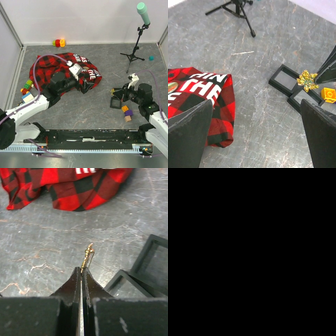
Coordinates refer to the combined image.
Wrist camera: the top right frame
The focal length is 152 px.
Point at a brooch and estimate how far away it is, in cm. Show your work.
Position in the image: (307, 80)
Endpoints: (304, 70), (311, 89)
Size in the image = sqrt((311 - 304)^2 + (89 - 70)^2) = 20 px
Real size ≈ 4.0 cm
Distance from the camera = focal length * real size / size in the image = 152 * 4.0 / 20 = 30.4 cm
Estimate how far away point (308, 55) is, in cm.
48.8
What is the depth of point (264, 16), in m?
0.564
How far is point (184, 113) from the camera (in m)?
0.106
